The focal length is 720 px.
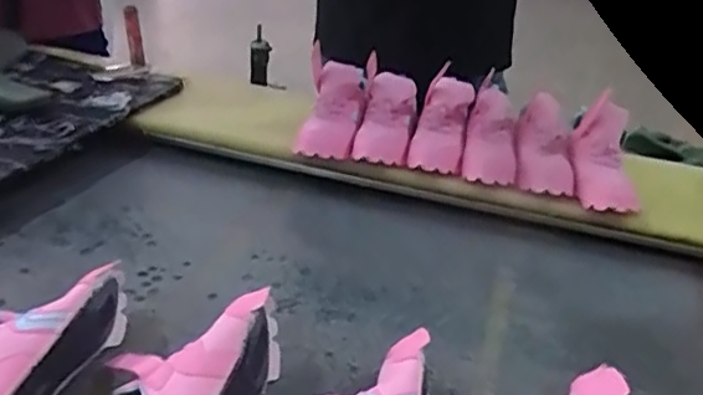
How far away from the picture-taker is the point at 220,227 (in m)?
0.979

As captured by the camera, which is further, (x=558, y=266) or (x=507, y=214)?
(x=507, y=214)

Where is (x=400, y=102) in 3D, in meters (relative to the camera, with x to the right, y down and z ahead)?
(0.079, -0.153, 1.162)

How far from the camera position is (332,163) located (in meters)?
1.103

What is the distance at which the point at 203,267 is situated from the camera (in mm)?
908

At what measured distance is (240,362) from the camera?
2.180 ft

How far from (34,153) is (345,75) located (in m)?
0.481

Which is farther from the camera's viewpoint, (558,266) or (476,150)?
(476,150)

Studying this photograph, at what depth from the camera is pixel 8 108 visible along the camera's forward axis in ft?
3.678

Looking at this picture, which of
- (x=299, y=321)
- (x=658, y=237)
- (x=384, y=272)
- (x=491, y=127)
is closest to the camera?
(x=299, y=321)

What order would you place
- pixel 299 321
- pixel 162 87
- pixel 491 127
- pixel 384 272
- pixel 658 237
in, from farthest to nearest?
pixel 162 87 > pixel 491 127 > pixel 658 237 > pixel 384 272 > pixel 299 321

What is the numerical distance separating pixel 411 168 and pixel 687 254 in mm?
408

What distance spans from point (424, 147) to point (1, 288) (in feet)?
2.077

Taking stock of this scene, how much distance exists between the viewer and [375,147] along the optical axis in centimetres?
113.3

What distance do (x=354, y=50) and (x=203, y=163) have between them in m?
0.388

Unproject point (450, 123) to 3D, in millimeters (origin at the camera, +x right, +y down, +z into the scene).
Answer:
(157, -118, 1152)

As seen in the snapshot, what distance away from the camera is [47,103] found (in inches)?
45.35

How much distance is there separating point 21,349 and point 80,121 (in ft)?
1.813

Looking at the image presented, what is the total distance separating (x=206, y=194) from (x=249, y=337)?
1.365 feet

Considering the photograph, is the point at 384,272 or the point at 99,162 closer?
the point at 384,272

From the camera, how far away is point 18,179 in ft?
3.259

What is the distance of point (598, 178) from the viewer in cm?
105.8

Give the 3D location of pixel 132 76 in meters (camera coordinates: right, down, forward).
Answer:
(-0.396, -0.219, 1.309)
